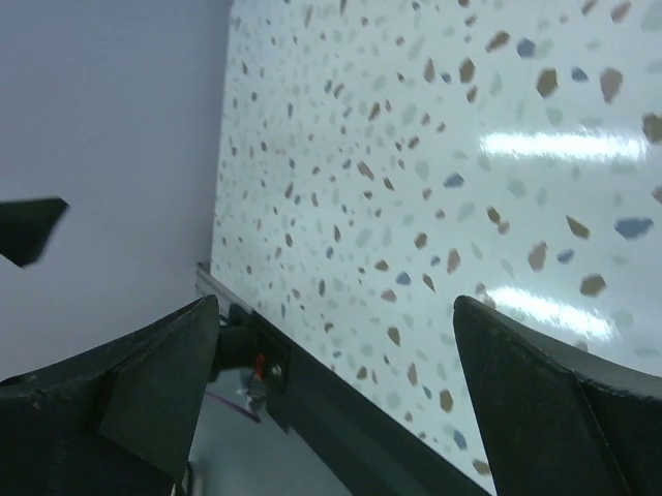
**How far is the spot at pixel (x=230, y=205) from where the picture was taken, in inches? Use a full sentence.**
The spot at pixel (x=230, y=205) has a depth from the camera of 28.2 inches.

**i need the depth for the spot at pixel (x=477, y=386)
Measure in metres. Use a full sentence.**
The depth of the spot at pixel (x=477, y=386) is 0.124 metres.

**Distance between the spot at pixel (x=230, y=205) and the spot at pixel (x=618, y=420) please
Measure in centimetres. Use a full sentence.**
Going straight from the spot at pixel (x=230, y=205) to the spot at pixel (x=618, y=420) covers 70.5 centimetres.

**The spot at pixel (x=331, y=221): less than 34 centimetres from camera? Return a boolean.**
False

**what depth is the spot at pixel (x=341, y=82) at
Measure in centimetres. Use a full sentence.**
In this image, the depth of the spot at pixel (x=341, y=82) is roughly 45.7 centimetres.

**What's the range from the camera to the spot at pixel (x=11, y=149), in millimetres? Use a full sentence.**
The range from the camera to the spot at pixel (x=11, y=149) is 616 millimetres.

